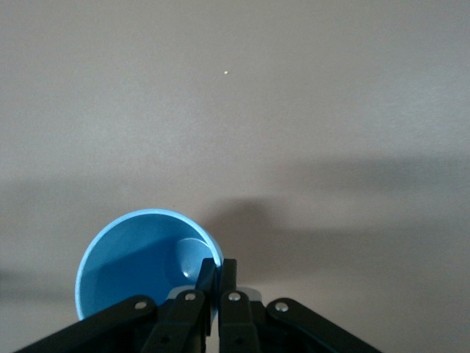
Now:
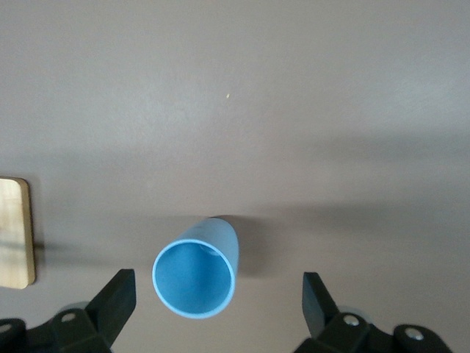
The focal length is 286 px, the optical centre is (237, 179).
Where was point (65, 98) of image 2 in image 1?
[18, 82]
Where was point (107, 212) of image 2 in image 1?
[70, 229]
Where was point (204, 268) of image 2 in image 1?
hidden
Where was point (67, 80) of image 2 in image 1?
[21, 60]
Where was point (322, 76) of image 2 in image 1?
[345, 47]
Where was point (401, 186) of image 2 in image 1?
[453, 187]
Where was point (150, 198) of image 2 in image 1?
[125, 210]
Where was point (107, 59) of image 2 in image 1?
[72, 32]
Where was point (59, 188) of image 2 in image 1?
[8, 199]
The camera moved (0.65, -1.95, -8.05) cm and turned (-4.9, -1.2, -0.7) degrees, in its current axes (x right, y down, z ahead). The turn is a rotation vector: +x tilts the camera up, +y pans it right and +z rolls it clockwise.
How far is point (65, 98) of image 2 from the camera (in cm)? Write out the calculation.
Match in image 1: (18, 82)
Lens distortion: small
With the camera's turn undone = (18, 82) rotated by (4.9, 1.2, 0.7) degrees = (22, 53)
Shift in y = 53 - 98 = -45 px
Pixels from centre = 53 - 179 = -126 px
Depth = (focal length · move down - pixels from centre · move ahead) / shift = (286 · (-1.95) - (-126) · (-8.05)) / (-45) = (-557.7 - 1014.3) / (-45) = -1572 / (-45) = 34.9 cm
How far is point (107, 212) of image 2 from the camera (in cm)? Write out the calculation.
Match in image 1: (70, 229)
Lens distortion: small
With the camera's turn undone = (70, 229) rotated by (4.9, 1.2, 0.7) degrees = (79, 202)
Shift in x = 79 - 107 = -28 px
Pixels from centre = 79 - 237 = -158 px
Depth = (focal length · move right - pixels from centre · move ahead) / shift = (286 · 0.65 - (-158) · (-8.05)) / (-28) = (185.9 - 1271.9) / (-28) = -1086 / (-28) = 38.8 cm
